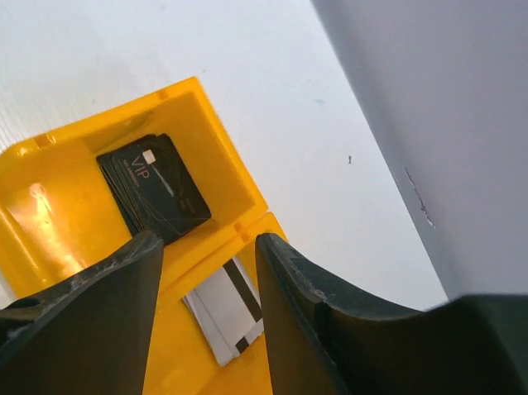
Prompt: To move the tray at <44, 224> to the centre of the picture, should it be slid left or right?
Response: right

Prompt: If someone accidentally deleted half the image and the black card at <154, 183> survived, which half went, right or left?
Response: right

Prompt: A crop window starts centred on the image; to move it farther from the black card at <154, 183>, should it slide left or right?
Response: right

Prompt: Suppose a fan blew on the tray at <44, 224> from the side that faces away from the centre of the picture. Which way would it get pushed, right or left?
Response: right

